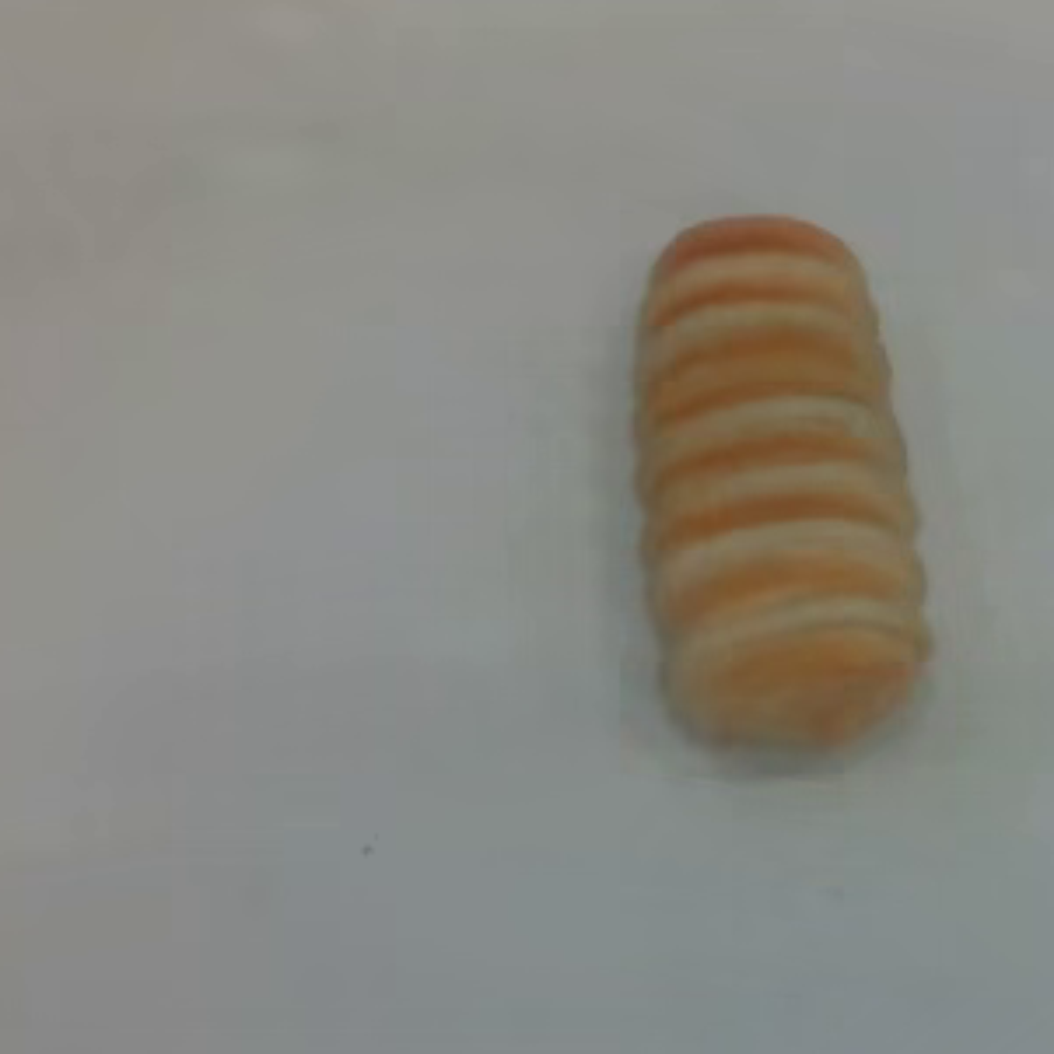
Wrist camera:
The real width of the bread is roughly 0.061 meters.
